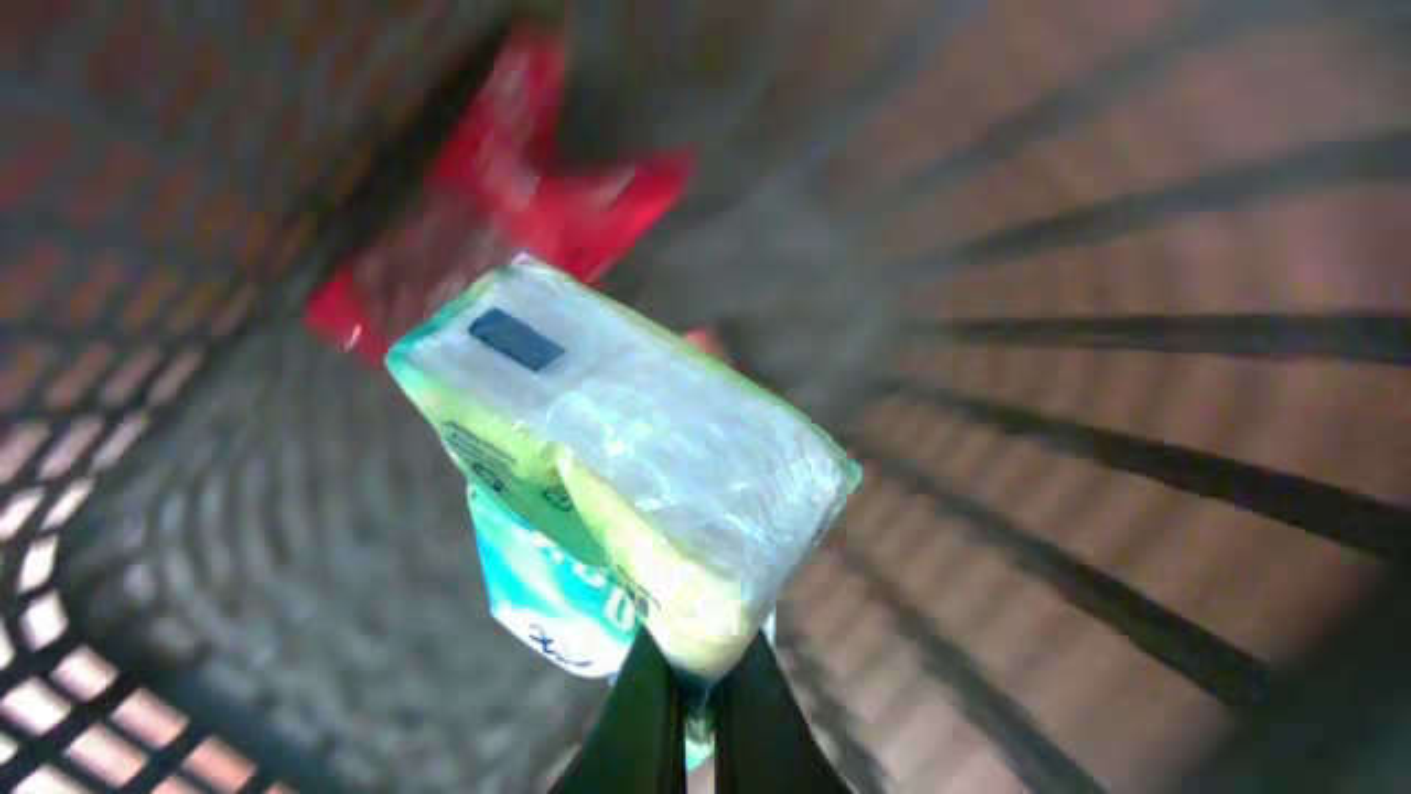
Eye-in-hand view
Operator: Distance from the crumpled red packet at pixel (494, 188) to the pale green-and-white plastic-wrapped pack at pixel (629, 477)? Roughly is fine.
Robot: around 213 mm
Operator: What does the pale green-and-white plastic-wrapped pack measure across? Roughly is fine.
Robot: around 32 mm
